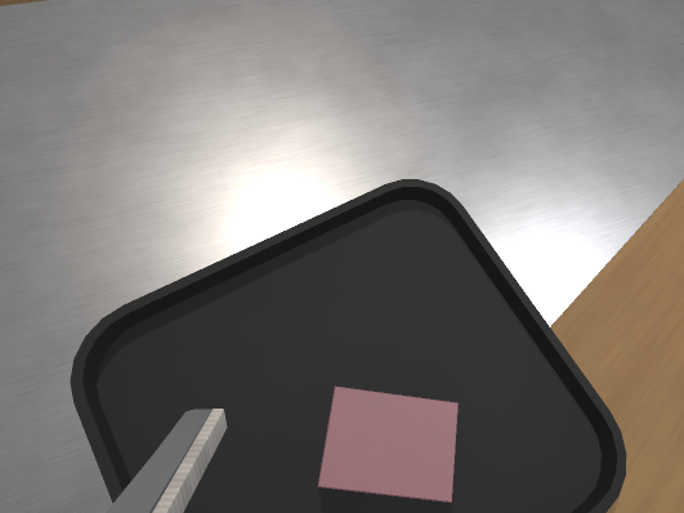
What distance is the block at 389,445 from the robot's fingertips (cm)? 18.7 cm
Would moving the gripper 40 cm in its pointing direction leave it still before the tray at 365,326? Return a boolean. false
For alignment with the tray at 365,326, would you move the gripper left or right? left
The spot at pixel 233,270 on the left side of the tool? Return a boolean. true
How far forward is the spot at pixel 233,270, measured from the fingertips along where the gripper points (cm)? 20.7 cm
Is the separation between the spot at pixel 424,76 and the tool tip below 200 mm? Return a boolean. false
